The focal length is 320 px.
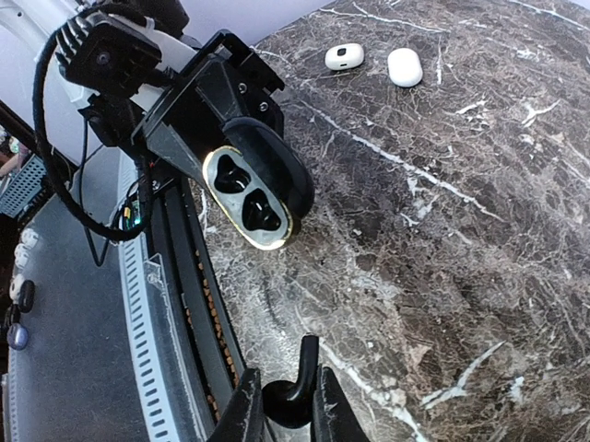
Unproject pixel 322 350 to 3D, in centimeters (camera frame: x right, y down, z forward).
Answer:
(2.7, 9.8, 22.7)

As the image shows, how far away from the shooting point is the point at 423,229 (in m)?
0.241

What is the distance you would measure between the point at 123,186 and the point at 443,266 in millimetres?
464

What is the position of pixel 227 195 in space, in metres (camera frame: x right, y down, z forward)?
(-0.026, -0.011, 0.135)

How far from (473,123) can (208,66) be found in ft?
0.837

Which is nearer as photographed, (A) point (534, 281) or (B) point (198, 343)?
(A) point (534, 281)

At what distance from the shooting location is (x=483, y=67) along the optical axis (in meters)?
0.297

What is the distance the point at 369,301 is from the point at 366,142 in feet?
0.538

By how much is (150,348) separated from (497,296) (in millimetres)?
316

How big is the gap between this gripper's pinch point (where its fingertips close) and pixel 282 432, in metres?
0.152

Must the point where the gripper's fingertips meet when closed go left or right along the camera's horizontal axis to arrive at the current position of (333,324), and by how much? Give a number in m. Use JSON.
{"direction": "right", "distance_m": 0.036}

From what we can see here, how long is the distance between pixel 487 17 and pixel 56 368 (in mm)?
806

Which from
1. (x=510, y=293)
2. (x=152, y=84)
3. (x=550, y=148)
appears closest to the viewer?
(x=152, y=84)

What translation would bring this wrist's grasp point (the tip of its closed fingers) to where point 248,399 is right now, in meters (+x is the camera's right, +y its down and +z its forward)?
(-0.010, -0.006, -0.021)

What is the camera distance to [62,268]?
433mm

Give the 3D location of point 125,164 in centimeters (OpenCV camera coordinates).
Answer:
(-28.2, -10.1, 50.2)

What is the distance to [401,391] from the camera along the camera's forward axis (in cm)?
18.8

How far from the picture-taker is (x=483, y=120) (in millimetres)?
265

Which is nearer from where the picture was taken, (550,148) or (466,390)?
(466,390)

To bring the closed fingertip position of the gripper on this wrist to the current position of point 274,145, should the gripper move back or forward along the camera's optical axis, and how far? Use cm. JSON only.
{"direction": "forward", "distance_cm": 2.7}

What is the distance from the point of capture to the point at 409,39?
375 mm

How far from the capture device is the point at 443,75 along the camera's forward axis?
12.41 inches

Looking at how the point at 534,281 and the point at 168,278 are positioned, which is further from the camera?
the point at 168,278

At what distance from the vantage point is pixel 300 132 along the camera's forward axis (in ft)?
1.174

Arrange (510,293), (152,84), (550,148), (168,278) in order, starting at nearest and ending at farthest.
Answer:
(152,84) < (510,293) < (550,148) < (168,278)

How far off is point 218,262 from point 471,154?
265 millimetres

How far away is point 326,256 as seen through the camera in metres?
0.266
